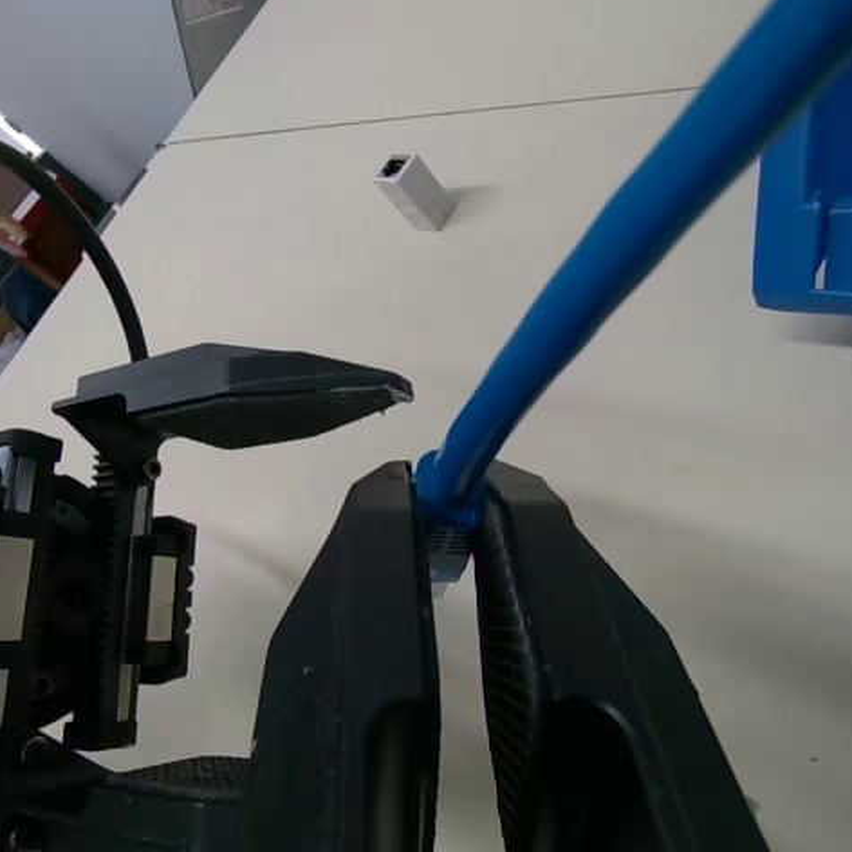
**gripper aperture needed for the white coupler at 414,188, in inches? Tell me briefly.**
The real width of the white coupler at 414,188 is roughly 0.9 in.

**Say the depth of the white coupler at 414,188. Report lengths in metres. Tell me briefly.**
The depth of the white coupler at 414,188 is 0.314 m.

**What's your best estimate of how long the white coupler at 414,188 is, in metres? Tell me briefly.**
The longest measurement of the white coupler at 414,188 is around 0.039 m.

